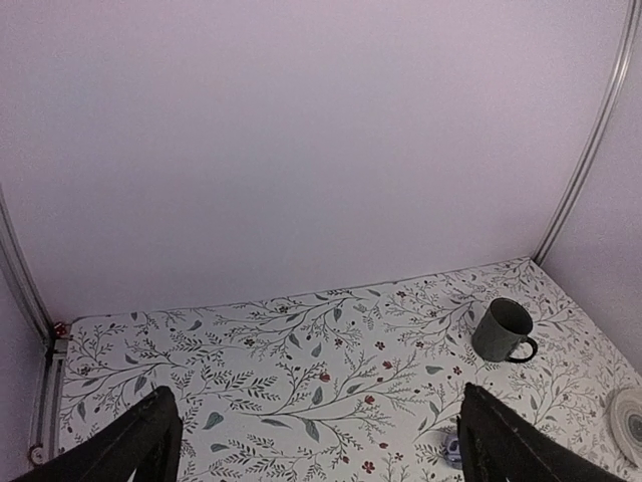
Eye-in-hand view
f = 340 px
<question>How far is the spot at pixel (551, 211) away from the spot at pixel (104, 155), in inches? Reply in plain English.</question>
<answer>Between the spot at pixel (551, 211) and the spot at pixel (104, 155), the distance is 39.2 inches.</answer>
<question>How far is the spot at pixel (46, 54) away from the spot at pixel (337, 391), in inches? Reply in plain English.</question>
<answer>Between the spot at pixel (46, 54) and the spot at pixel (337, 391), the distance is 22.6 inches.</answer>
<question>How far is the spot at pixel (532, 81) away from the spot at pixel (162, 447), in inches? Reply in plain English.</question>
<answer>Between the spot at pixel (532, 81) and the spot at pixel (162, 447), the distance is 28.0 inches.</answer>
